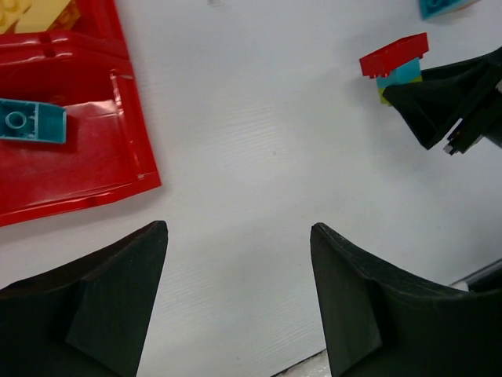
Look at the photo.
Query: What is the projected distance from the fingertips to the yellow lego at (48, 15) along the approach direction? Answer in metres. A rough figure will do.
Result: Around 0.19 m.
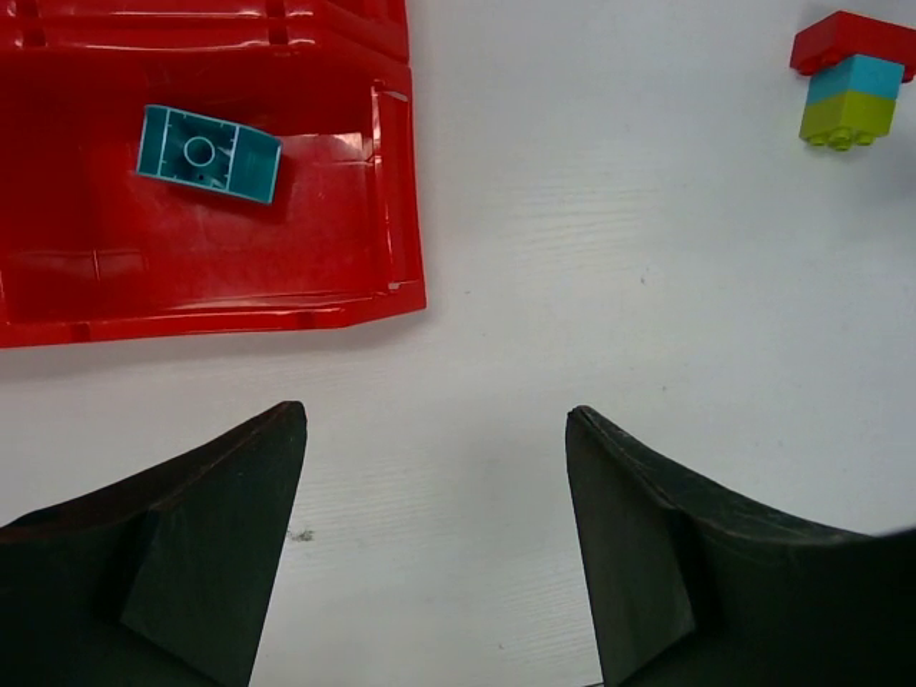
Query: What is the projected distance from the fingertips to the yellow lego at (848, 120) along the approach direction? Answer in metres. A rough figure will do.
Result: Around 0.21 m.
